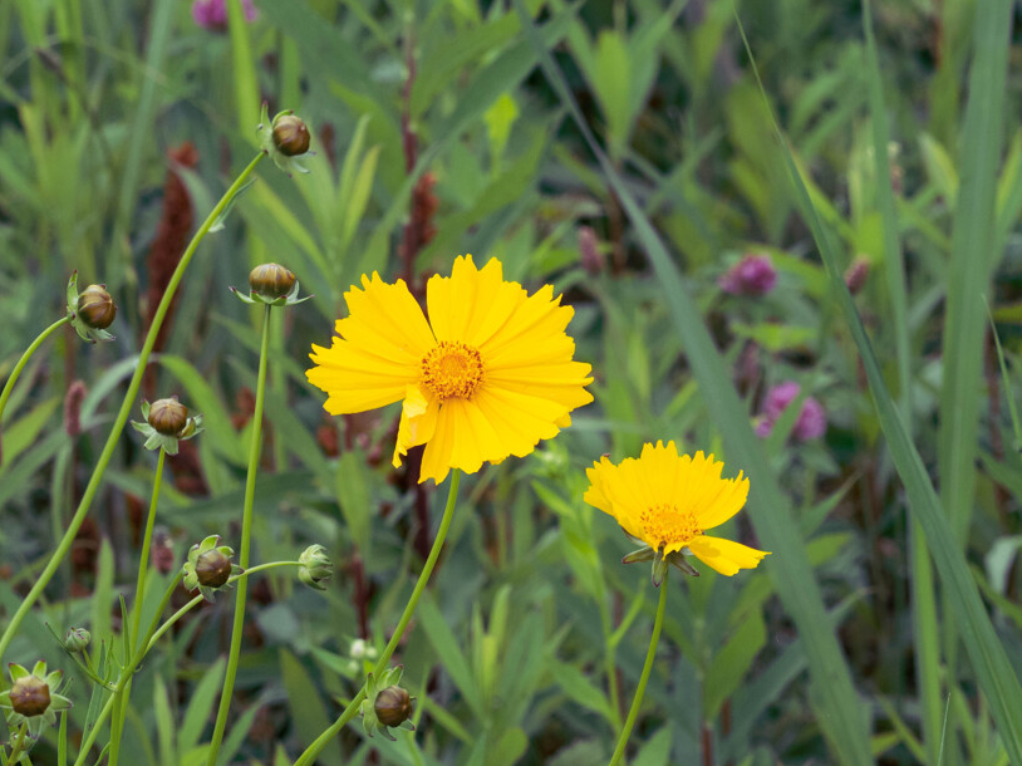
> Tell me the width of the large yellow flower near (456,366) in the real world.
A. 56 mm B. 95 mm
A.
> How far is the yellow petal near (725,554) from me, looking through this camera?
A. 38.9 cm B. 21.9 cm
A.
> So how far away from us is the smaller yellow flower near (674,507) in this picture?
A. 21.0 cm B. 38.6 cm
B.
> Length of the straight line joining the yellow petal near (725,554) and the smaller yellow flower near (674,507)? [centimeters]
1.5 cm
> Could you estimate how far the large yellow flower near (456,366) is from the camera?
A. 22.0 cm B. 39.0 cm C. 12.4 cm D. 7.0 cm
B.
